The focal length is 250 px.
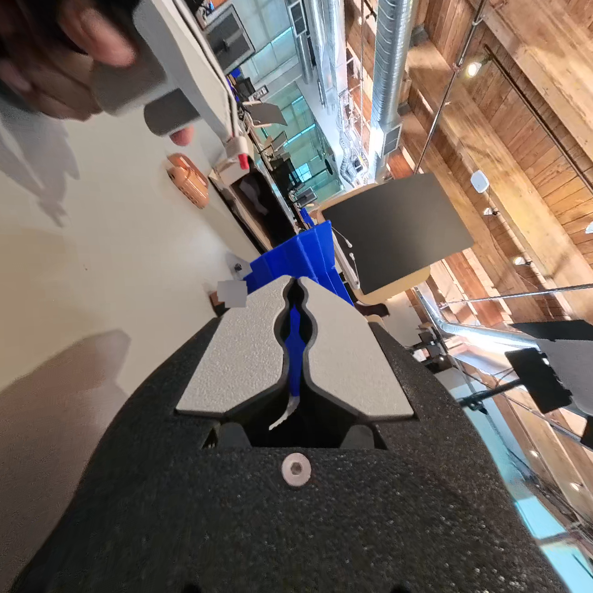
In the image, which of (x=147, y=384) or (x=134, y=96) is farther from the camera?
(x=134, y=96)

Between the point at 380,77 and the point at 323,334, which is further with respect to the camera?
the point at 380,77

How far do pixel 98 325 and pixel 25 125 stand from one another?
0.14 metres

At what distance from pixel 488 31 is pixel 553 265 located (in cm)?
261.2

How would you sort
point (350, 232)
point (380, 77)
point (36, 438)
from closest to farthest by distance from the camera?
point (36, 438) < point (350, 232) < point (380, 77)

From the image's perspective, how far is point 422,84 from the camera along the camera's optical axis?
337.5 cm

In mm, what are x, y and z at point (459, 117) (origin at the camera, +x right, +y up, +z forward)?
(2120, 2325, 3237)

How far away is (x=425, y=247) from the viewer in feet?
2.43

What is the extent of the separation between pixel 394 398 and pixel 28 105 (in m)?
0.28

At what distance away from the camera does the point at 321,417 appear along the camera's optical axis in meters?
0.07

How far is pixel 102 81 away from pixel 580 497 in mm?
8462

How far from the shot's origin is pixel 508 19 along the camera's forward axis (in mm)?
2053

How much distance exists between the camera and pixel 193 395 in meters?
0.07

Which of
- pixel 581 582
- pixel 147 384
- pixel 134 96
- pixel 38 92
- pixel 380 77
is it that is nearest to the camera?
pixel 147 384

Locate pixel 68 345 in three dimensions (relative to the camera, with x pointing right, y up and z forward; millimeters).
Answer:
(-113, -24, 123)

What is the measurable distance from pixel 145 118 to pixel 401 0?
373.5 cm

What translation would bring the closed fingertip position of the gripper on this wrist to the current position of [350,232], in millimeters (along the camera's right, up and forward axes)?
(161, 181, 593)

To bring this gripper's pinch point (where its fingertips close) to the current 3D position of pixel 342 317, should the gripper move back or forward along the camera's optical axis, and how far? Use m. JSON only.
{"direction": "back", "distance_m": 0.046}

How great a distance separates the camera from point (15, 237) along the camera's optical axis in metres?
0.12

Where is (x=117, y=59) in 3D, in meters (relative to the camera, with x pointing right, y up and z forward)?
(-0.082, 0.108, 0.114)

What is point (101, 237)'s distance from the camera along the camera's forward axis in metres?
0.17

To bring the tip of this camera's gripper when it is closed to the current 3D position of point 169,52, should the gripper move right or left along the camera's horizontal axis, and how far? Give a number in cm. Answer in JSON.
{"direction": "left", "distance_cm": 5.7}

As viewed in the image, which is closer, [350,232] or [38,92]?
[38,92]

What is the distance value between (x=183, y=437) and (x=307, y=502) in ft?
0.10

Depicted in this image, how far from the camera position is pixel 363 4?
3.71m

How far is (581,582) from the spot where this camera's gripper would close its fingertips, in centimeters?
824.2

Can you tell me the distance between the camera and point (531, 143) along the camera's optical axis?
277.2 cm
